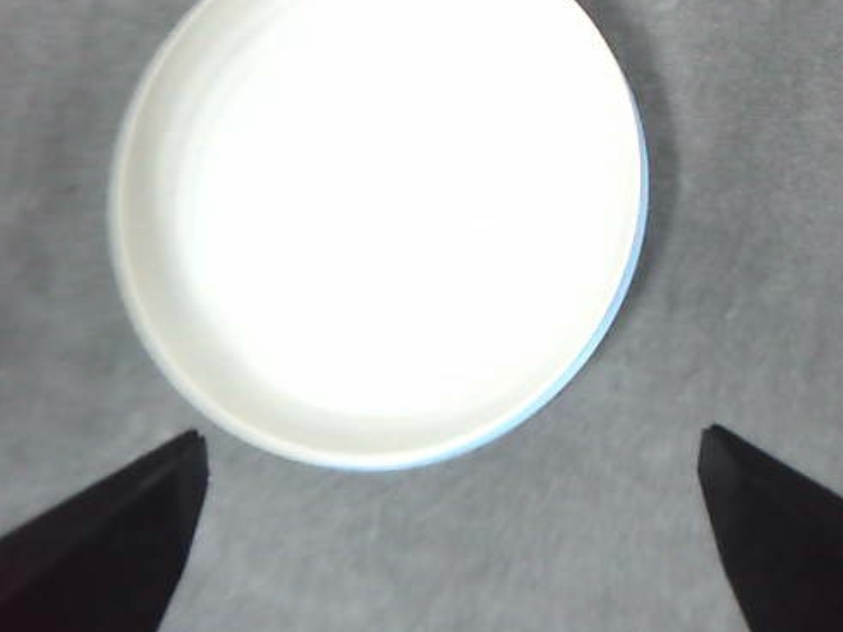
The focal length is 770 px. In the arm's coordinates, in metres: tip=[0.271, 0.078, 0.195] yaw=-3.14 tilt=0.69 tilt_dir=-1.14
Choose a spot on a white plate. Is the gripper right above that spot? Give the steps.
White plate: pixel (380, 182)
Going straight down, the gripper lands at: (603, 460)
Offset right in the picture ≈ -0.086 m
Offset up in the picture ≈ 0.110 m
Picture right, in the arm's axes = (cos(yaw), sin(yaw)) = (cos(-3.14), sin(-3.14)) = (-1.000, -0.002)
Picture up, in the arm's axes = (-sin(yaw), cos(yaw)) = (0.002, -1.000)
Move = offset right × picture right + offset up × picture up = -0.086 × (-1.000, -0.002) + 0.110 × (0.002, -1.000) = (0.086, -0.110) m
Goal = tip + move = (0.271, 0.078) + (0.086, -0.110) = (0.357, -0.032) m
Length of the move = √(0.086² + (-0.110)²) = 0.140 m
Lined up (within 0.02 m)? 0.140 ≥ 0.02, so no
